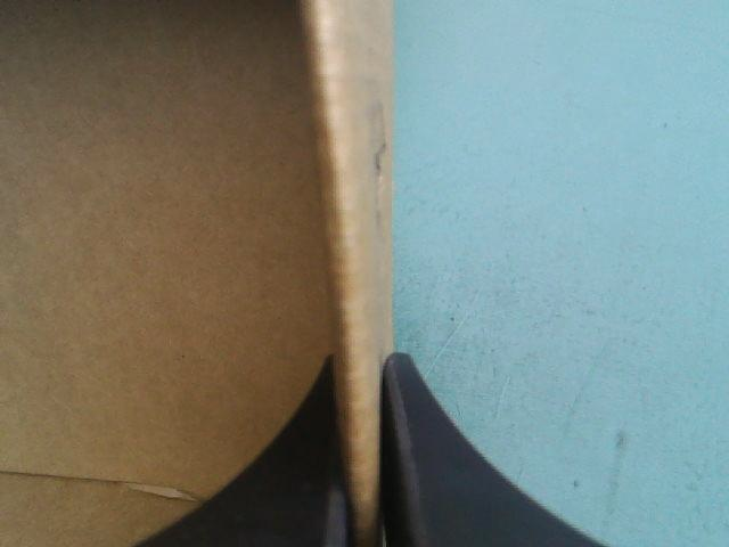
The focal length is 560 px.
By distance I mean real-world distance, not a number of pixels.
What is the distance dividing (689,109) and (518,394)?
9.23 inches

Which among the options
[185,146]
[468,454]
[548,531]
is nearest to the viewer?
[548,531]

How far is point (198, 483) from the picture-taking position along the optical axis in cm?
19.7

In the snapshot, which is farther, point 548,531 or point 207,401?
point 207,401

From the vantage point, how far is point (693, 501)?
323 millimetres

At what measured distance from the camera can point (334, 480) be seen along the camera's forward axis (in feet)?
0.244

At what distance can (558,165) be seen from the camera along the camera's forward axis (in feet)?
1.266

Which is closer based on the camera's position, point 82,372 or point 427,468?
point 427,468

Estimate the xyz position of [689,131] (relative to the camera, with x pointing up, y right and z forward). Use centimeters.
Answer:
(7.9, 22.5, 39.1)

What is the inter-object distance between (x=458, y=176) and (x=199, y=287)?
24.6cm

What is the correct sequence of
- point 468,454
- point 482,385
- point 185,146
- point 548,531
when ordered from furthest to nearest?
point 482,385, point 185,146, point 468,454, point 548,531

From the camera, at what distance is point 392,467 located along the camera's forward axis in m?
0.085

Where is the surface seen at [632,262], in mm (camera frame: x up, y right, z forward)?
(-10, 174, 365)

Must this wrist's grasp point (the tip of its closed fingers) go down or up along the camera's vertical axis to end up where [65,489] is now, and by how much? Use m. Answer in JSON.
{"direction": "down", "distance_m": 0.054}

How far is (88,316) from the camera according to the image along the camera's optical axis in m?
0.185

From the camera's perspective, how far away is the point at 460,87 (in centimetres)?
40.6

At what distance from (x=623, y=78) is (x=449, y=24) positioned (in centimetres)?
13.1

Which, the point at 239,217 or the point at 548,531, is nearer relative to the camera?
the point at 548,531

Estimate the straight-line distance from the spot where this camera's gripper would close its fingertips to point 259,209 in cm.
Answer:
7.2

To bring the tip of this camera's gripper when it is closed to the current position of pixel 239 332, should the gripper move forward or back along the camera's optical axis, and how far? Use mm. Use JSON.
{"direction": "forward", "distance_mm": 59}

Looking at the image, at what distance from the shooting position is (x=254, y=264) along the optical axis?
0.573 feet

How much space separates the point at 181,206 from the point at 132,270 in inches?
1.08

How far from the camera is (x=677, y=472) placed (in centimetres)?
32.8

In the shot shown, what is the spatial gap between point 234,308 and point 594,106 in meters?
0.321

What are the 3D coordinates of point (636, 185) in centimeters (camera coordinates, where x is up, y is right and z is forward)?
(4.1, 18.3, 38.0)

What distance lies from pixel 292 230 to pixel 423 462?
102 millimetres

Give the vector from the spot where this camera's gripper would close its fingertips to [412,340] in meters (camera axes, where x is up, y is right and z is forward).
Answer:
(-0.027, 0.030, 0.233)
